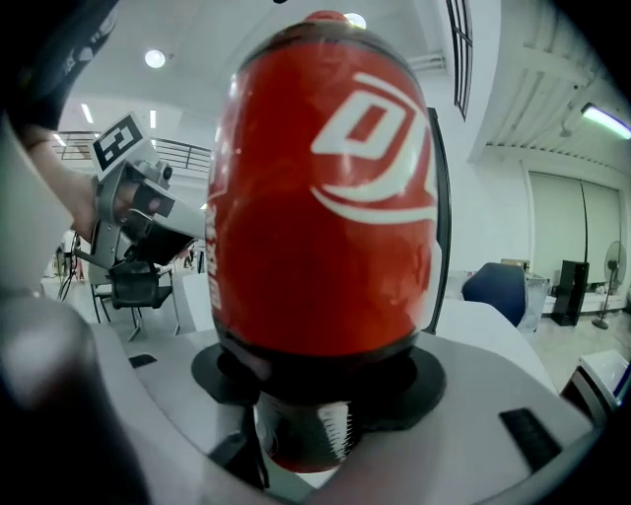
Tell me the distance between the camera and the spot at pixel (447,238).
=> ~21 cm
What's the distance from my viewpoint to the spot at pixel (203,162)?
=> ~377 cm
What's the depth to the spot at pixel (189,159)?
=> ~342 cm
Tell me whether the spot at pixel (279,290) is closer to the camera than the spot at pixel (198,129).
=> yes
